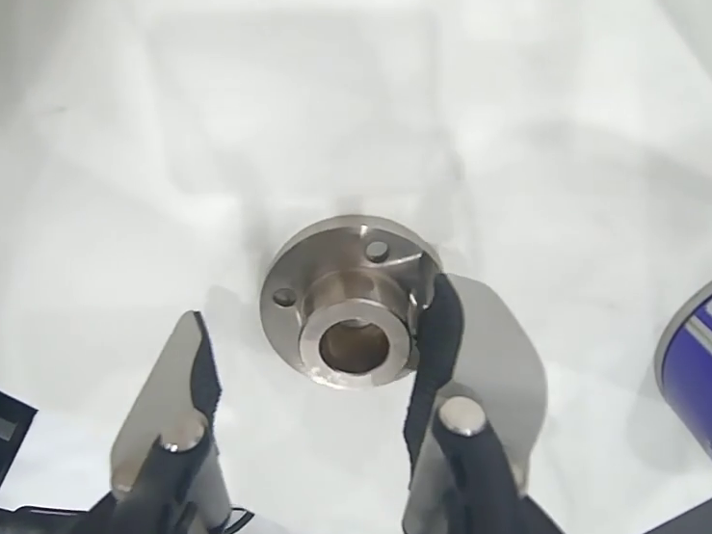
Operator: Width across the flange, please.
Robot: 1.7 inches.
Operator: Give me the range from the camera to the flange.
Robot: 4.6 inches.
